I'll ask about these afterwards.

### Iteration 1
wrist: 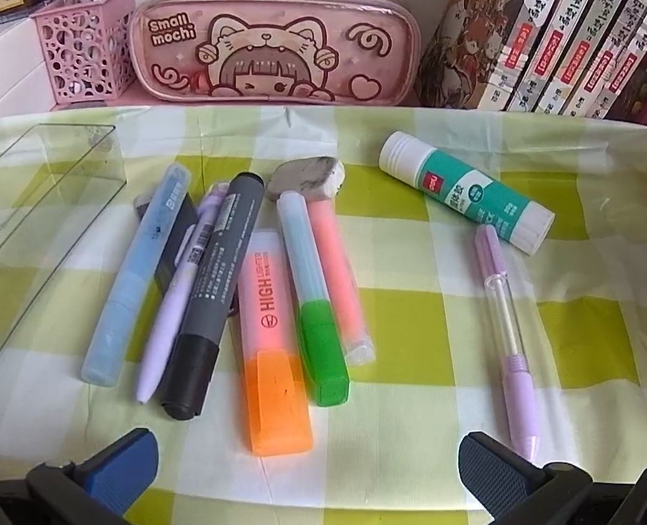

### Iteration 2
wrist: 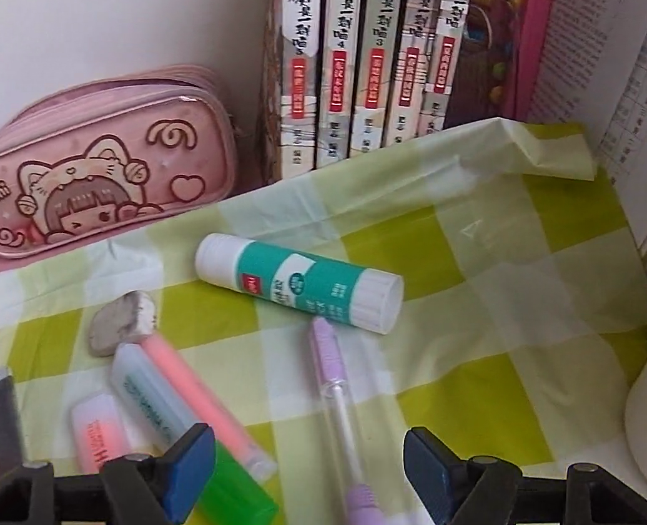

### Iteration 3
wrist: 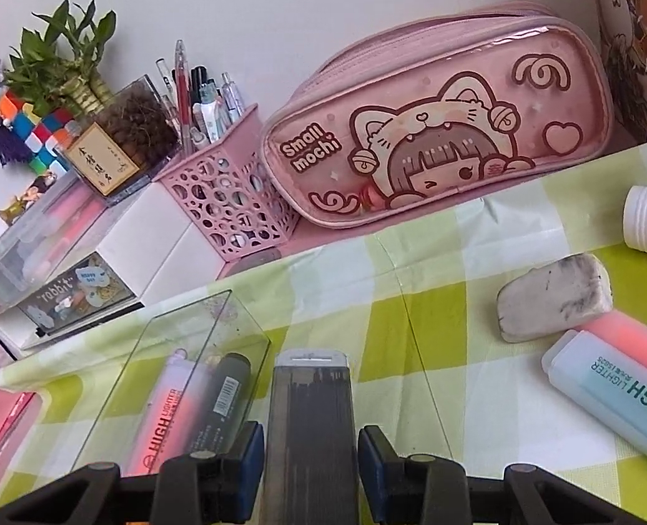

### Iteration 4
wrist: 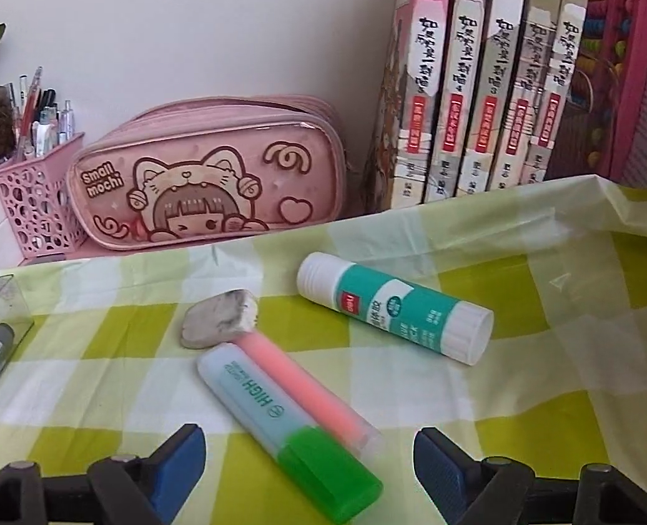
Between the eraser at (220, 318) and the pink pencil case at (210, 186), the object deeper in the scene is the pink pencil case.
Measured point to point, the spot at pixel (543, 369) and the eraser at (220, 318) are 16.8 cm apart.
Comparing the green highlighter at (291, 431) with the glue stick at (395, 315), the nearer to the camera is the green highlighter.
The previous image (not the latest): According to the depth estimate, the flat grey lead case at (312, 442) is 13.2 cm from the camera.
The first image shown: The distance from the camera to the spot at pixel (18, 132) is 29.4 cm.
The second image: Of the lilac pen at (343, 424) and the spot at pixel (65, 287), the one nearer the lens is the lilac pen at (343, 424).
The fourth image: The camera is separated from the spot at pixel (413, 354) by 23.5 cm.
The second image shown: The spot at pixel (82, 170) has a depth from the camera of 29.3 cm.
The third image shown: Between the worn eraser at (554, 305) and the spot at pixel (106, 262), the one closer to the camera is the worn eraser at (554, 305).
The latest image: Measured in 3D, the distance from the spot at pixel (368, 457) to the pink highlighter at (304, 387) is 4.3 cm.
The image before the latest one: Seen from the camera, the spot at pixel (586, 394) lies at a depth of 13.7 cm.
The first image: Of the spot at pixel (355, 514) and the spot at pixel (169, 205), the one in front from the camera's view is the spot at pixel (355, 514).
